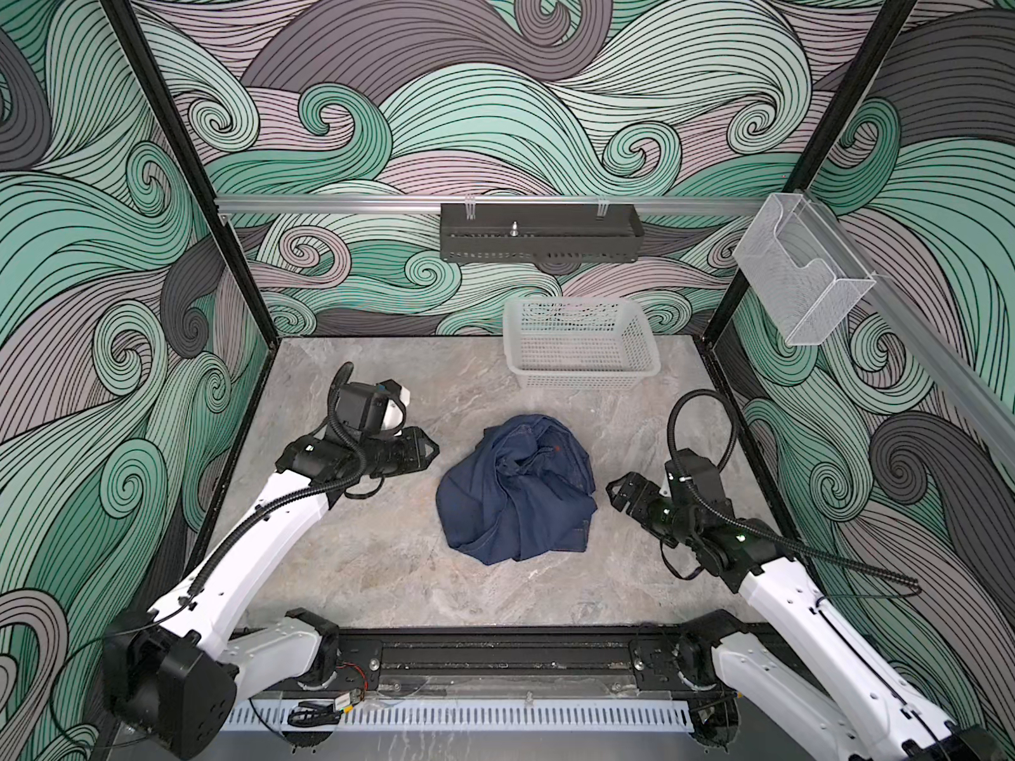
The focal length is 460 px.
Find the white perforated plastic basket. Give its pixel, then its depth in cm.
(551, 342), 123.9 cm
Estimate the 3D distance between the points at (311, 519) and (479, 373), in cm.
70.9
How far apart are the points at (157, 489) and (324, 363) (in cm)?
47.1
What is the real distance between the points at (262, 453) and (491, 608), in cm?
58.9
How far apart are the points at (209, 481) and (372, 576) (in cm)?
43.3
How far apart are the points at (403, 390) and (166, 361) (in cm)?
47.5
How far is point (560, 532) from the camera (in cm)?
85.2
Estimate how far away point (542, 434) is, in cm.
88.8
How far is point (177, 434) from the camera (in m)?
0.89
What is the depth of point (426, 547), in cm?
88.0
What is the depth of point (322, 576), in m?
0.84
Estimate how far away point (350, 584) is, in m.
0.84
